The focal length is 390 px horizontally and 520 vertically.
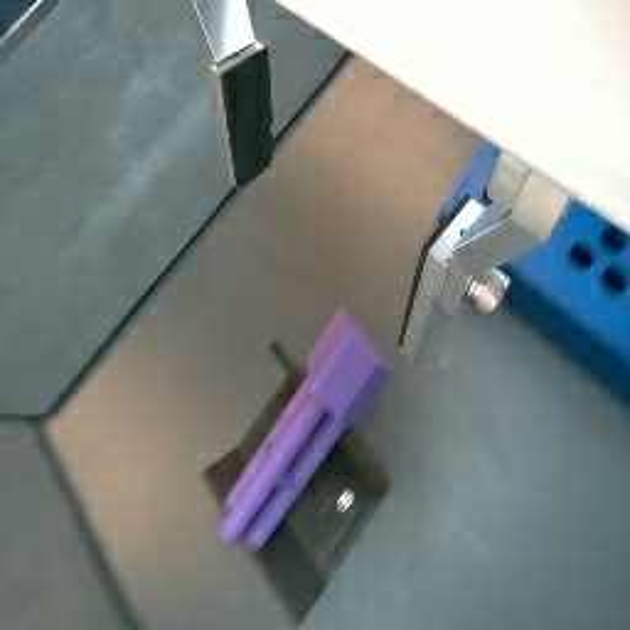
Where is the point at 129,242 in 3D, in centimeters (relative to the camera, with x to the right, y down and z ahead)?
(-19.0, -5.8, 40.6)

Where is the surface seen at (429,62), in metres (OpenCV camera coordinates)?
(0.027, -0.042, 0.084)

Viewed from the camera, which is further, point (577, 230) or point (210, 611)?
point (210, 611)

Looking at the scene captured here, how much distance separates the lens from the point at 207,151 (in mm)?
420

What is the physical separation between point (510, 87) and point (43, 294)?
43.8cm

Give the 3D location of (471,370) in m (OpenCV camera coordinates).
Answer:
(0.147, 0.038, 0.345)

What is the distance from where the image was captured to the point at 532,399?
0.330 meters

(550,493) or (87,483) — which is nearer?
(550,493)

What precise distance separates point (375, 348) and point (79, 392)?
315mm

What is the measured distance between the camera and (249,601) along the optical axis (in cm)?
32.8

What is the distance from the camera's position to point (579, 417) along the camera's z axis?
0.320 m

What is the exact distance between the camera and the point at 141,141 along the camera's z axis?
39.6 centimetres

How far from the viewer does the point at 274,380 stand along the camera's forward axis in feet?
1.230

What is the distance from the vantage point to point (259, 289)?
1.324 feet

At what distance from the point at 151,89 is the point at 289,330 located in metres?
0.234

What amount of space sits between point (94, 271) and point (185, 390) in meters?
0.135

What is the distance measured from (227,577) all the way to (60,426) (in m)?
0.221

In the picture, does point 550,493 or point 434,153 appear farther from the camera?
point 434,153

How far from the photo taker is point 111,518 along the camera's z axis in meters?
0.368

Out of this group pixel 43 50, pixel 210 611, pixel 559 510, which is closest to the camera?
pixel 559 510

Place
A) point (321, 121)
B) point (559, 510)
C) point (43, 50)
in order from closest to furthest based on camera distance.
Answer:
1. point (559, 510)
2. point (43, 50)
3. point (321, 121)

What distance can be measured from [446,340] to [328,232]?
145mm

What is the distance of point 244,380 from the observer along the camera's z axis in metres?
0.381
